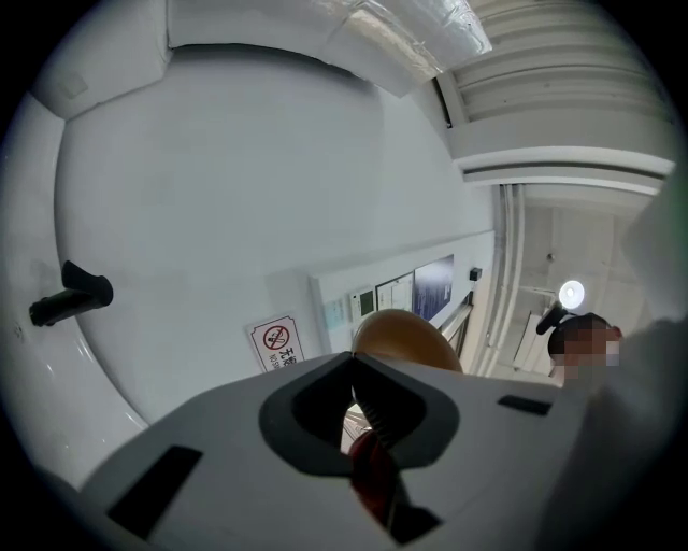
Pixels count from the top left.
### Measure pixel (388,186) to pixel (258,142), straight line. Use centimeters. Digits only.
42

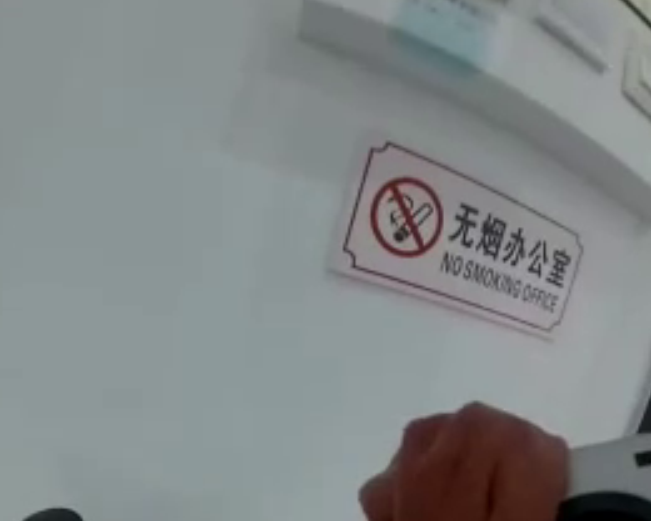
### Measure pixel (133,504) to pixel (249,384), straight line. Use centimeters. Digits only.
16

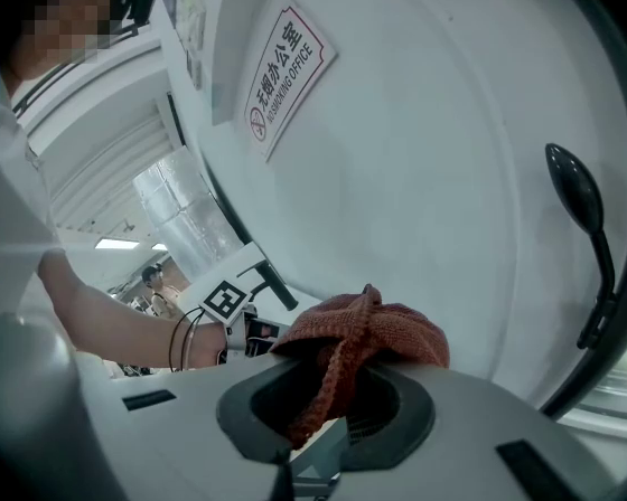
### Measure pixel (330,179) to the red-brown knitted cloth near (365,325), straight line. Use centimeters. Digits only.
19

